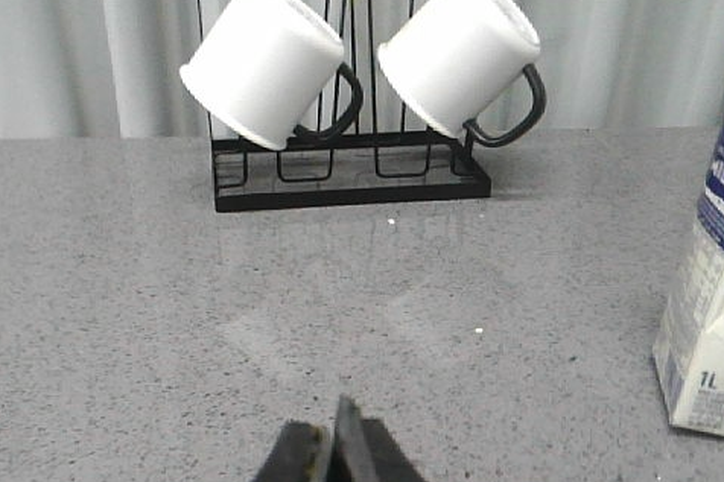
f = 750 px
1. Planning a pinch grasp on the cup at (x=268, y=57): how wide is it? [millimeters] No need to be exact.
122
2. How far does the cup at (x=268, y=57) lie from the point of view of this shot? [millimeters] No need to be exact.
494
